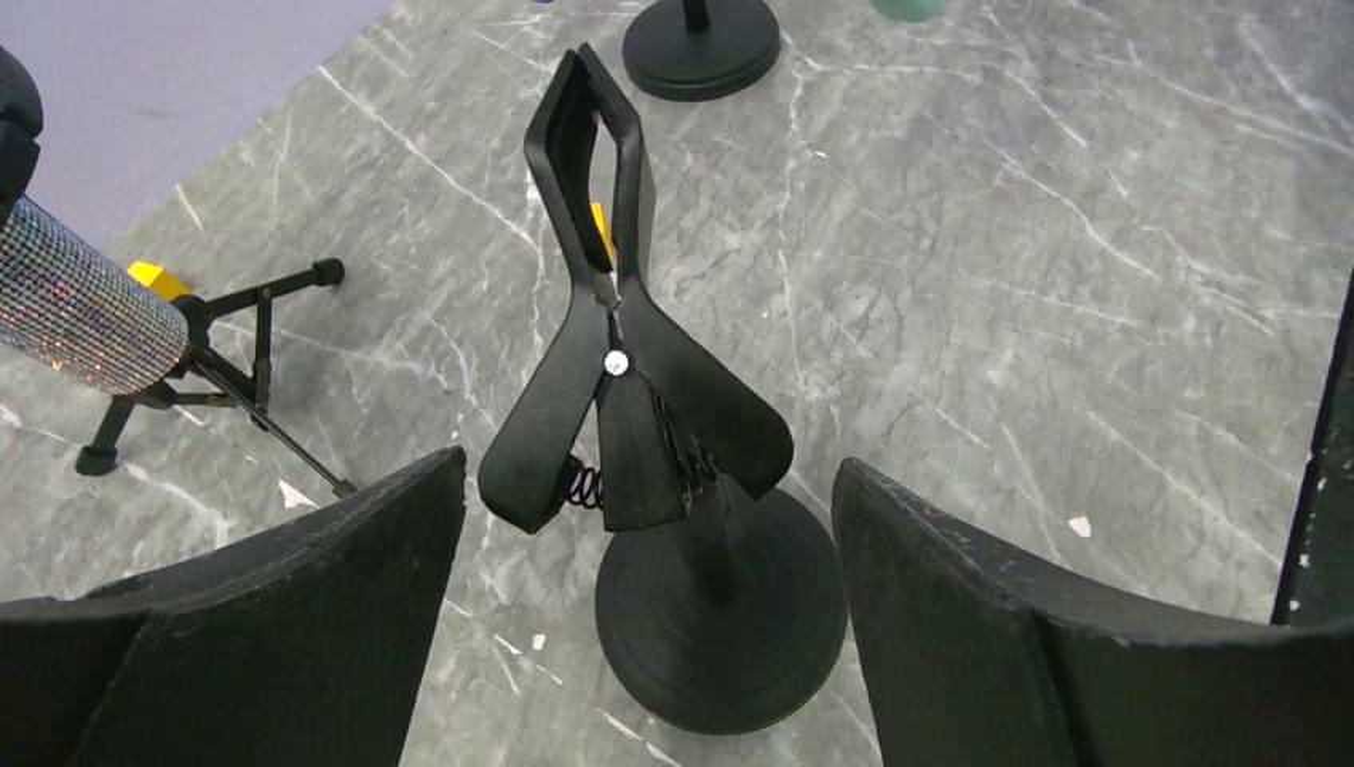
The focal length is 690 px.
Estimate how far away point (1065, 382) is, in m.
0.335
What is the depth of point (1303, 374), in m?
0.320
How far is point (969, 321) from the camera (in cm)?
35.9
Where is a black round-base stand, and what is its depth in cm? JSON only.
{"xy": [703, 43], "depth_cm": 48.6}
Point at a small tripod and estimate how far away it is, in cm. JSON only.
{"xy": [241, 390], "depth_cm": 36.6}
